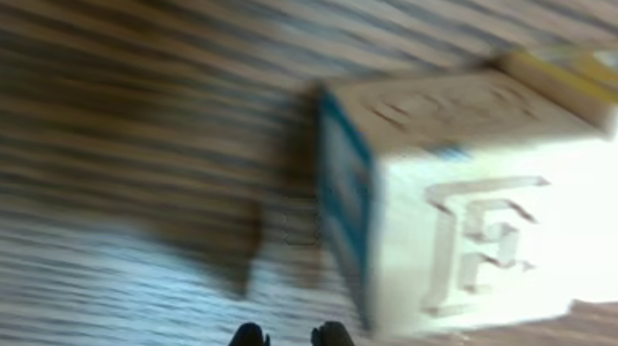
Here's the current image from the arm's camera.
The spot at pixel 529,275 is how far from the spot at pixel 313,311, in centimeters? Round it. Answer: 5 centimeters
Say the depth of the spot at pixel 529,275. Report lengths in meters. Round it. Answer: 0.07 meters
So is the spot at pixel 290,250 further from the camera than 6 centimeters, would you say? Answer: yes
